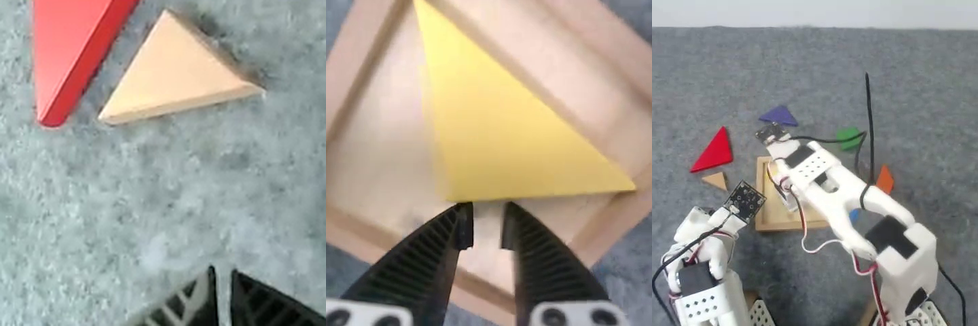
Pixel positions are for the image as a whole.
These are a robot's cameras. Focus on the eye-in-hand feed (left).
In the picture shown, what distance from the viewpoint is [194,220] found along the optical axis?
0.168m

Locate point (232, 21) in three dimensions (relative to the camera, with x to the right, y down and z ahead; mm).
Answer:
(17, -35, 162)

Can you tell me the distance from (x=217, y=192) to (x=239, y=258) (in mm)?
18

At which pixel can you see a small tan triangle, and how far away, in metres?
[170, 77], 0.165 metres

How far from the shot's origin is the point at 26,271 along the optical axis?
21.0 cm

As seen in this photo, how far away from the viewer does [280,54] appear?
15.3cm

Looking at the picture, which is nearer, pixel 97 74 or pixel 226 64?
pixel 226 64

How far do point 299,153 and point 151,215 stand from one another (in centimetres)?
4.8

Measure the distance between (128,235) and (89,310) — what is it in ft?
0.088

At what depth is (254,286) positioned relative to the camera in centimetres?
12.0

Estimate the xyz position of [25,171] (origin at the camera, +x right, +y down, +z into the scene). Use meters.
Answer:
(-0.041, 0.003, 0.211)

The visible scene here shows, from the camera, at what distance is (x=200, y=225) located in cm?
16.7

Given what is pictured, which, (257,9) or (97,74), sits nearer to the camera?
(257,9)

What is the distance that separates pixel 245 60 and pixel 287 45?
0.039 ft

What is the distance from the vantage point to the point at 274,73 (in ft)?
0.505

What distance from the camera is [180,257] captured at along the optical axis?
0.559 ft

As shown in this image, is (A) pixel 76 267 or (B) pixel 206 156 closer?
(B) pixel 206 156

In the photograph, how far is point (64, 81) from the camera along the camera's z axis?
191mm
